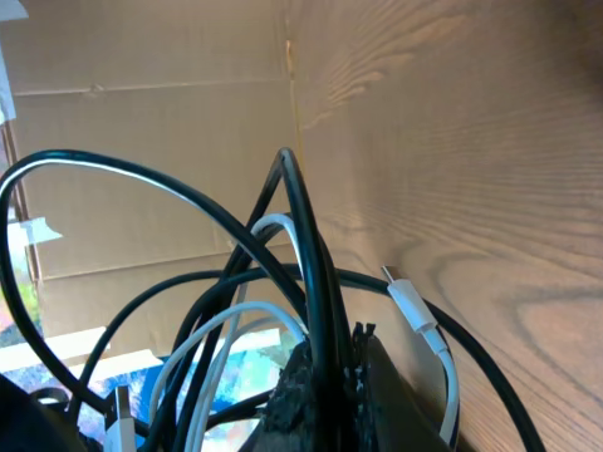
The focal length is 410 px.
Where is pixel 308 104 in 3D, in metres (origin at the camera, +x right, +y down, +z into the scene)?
(0.016, -0.248, 0.834)

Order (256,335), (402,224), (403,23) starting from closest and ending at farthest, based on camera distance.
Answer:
(403,23), (402,224), (256,335)

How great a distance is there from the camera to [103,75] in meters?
0.871

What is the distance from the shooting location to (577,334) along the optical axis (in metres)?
0.232

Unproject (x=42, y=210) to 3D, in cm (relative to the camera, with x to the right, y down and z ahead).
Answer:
(-53.3, -3.3, 86.9)

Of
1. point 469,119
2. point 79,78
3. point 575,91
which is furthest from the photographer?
point 79,78

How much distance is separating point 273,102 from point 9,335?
74.7 centimetres

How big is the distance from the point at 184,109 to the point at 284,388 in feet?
2.993

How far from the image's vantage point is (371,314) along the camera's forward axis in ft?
2.012

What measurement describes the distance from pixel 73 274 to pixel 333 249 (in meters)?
0.557

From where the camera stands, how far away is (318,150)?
2.621 feet

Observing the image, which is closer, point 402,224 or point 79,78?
point 402,224

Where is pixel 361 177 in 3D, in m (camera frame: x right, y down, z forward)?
(0.086, -0.069, 0.577)

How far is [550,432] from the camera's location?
26.4 centimetres

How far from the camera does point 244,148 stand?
0.937 metres

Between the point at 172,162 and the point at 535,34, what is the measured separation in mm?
797

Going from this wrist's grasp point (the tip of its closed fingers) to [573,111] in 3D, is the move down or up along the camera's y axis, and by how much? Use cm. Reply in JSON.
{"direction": "up", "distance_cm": 9.8}

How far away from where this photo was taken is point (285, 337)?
1.012 m

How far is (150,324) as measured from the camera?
924 millimetres

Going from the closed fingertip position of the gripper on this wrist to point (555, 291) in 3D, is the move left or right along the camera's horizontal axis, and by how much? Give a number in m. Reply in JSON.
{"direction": "right", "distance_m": 0.154}

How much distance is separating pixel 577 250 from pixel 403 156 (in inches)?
9.15

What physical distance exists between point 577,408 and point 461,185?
178mm

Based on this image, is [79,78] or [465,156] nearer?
[465,156]

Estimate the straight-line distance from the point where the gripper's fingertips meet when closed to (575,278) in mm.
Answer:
205

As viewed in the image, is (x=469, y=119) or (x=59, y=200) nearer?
(x=469, y=119)

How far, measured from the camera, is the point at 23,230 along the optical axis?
2.838 feet

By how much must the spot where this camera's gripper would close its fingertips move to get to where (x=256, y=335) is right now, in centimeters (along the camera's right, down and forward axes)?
(-11.2, 23.2, 90.2)
